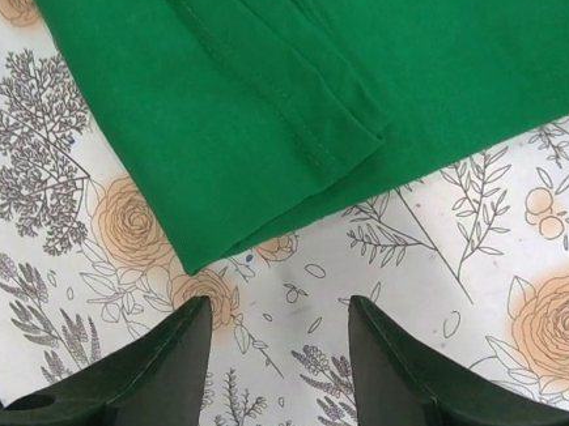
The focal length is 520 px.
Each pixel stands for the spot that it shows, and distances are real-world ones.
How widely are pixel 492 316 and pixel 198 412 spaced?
11.7 centimetres

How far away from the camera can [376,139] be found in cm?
18.2

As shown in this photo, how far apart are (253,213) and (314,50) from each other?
61 millimetres

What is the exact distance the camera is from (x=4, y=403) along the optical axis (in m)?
0.233

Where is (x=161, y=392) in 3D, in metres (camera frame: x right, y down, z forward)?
(-0.022, 0.032, 0.089)

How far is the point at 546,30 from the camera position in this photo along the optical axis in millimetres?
173

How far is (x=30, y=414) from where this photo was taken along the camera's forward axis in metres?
0.062

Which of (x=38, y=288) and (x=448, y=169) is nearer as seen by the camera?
(x=448, y=169)

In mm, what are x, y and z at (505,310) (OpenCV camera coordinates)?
(82, 36, 187)

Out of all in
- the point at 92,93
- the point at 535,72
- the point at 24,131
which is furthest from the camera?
the point at 24,131

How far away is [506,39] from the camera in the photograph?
0.176m

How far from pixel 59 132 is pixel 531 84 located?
18.2cm

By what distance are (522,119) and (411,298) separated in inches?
2.93

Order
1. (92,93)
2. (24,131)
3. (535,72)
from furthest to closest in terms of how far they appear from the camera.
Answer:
(24,131) → (92,93) → (535,72)

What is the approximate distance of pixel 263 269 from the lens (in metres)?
0.204

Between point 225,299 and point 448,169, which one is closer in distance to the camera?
point 448,169

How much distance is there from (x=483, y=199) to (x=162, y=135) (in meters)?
0.120

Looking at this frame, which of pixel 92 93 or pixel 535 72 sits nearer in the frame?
pixel 535 72

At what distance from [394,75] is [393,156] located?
2.8cm

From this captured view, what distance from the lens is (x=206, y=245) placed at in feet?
0.632

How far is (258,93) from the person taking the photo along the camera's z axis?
0.186 m

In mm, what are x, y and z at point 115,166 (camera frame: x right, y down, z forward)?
(-69, -19, 212)

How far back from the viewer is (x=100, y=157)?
21.3 cm
